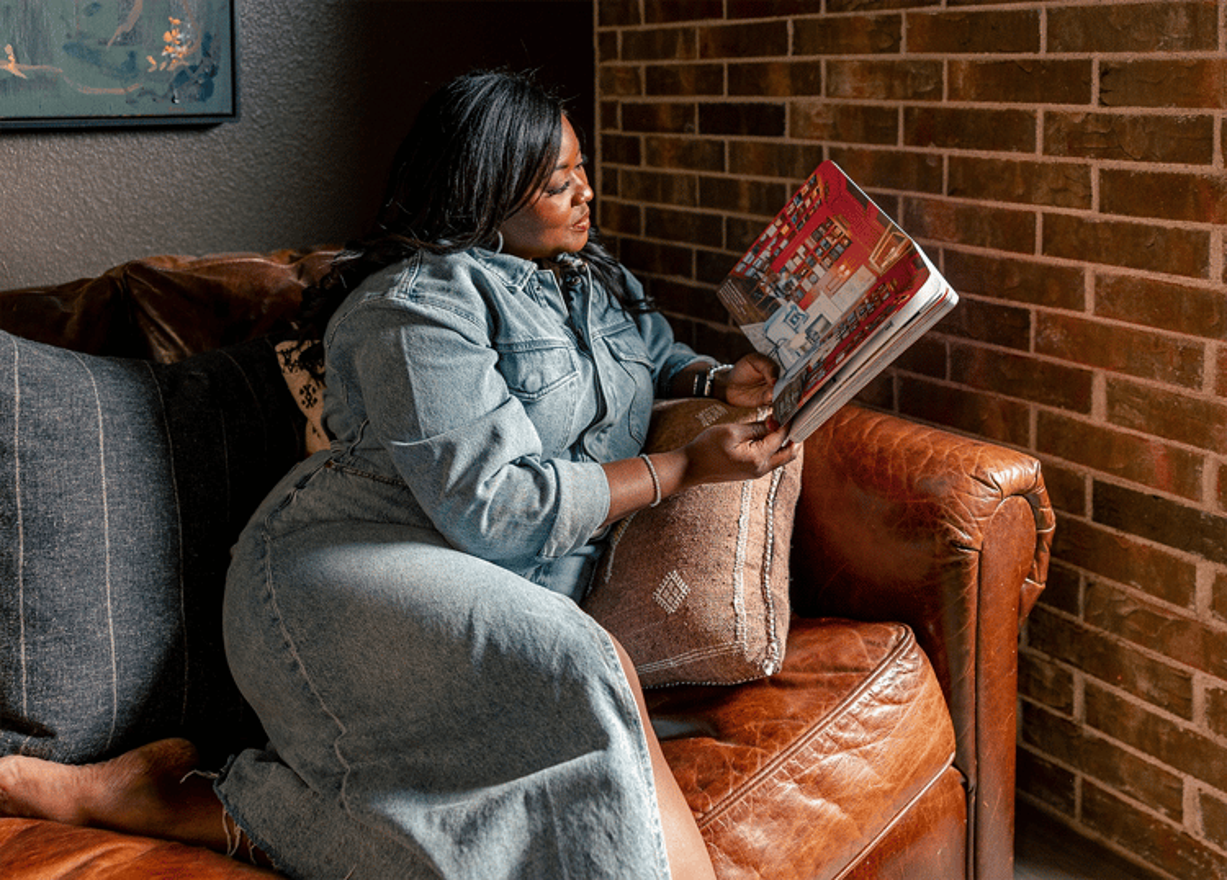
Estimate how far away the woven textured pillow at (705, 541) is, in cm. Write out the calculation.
Edge pixels: (692, 398), (692, 684)
Real size ≈ 39.3 cm
Size in pixels = 684 − 398 = 286 px
Focal length ≈ 1150 px
Depth = focal length × real size ÷ size in pixels = 1150 × 39.3 ÷ 286 = 158.0 cm
